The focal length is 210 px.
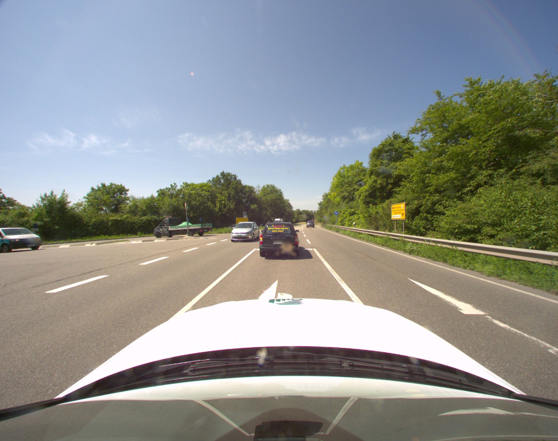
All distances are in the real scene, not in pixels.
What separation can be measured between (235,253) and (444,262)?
8060 mm

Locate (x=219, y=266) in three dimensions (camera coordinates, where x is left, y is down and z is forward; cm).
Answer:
(211, 155, 691)

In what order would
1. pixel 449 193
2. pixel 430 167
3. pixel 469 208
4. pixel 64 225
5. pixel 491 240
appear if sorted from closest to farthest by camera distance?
pixel 491 240, pixel 469 208, pixel 449 193, pixel 430 167, pixel 64 225

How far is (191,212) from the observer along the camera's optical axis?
41.4m

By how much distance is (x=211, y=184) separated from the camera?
55.5 m

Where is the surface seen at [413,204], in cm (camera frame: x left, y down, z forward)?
(-842, -95, 1344)

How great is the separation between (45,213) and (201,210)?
22.1 metres

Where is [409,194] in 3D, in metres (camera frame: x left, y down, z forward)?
(-8.15, -1.54, 13.39)

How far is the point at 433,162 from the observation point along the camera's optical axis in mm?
11653

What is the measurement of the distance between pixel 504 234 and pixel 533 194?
4.80 ft

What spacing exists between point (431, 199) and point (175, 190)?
1921 inches

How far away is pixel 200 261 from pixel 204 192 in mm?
42178

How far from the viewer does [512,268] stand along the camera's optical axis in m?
5.18

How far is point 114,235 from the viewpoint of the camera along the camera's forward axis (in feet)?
108

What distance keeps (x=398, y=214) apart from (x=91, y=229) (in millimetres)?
41266

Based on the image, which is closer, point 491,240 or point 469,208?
point 491,240

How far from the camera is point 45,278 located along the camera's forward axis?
19.0ft

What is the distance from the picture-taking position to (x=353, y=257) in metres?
8.36

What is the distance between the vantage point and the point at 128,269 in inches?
265

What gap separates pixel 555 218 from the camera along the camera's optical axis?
235 inches

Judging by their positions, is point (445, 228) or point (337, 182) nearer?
point (445, 228)

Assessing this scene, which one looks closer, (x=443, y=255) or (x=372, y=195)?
(x=443, y=255)

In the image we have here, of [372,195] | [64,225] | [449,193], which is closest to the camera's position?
[449,193]
